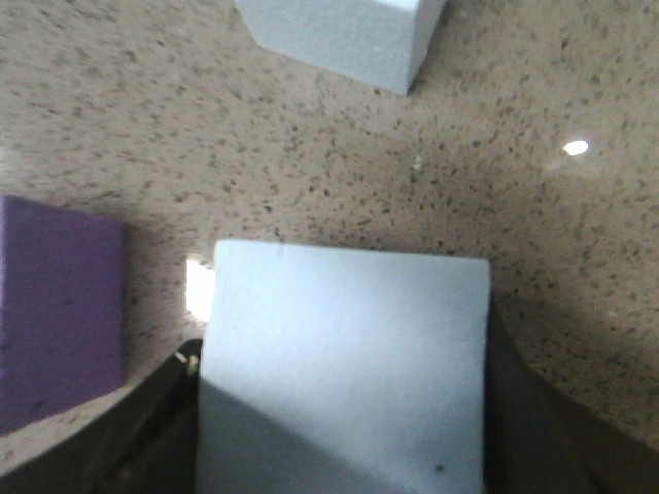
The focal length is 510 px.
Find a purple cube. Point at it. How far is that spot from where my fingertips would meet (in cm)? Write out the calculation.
Where the fingertips would meet: pixel (339, 374), depth ~ 11.7 cm
Purple cube: pixel (60, 254), depth ~ 14.9 cm
Ahead = object depth - fingertip depth = 14.9 - 11.7 = 3.2 cm
Right of the fingertips ~ -8.0 cm
Down from the fingertips ~ -2.6 cm
Total distance = sqrt(ahead**2 + right**2 + down**2) = sqrt(3.2**2 + (-8.0)**2 + (-2.6)**2) = 9.0 cm
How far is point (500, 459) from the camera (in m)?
0.093
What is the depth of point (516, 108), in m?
0.175
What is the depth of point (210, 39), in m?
0.192
